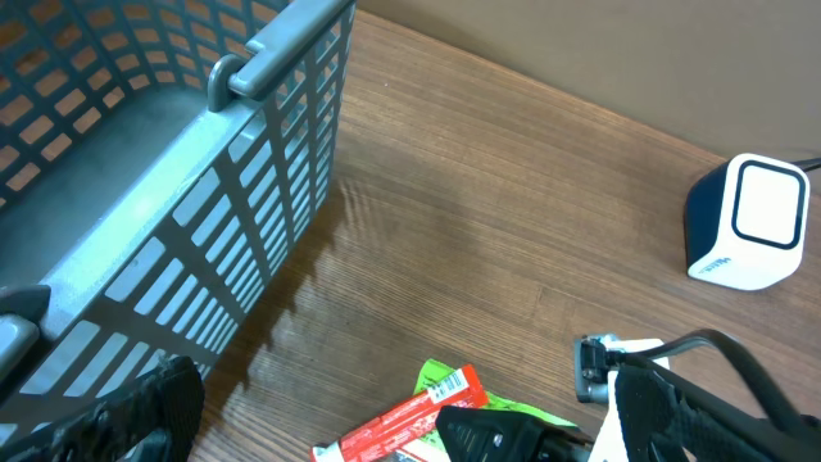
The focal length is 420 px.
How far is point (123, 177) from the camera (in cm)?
39.2
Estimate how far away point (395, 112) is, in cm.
50.9
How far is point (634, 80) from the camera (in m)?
0.51
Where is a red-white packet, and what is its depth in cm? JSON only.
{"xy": [406, 422], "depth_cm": 33.6}
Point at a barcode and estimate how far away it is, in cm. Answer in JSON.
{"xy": [452, 385], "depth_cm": 34.4}
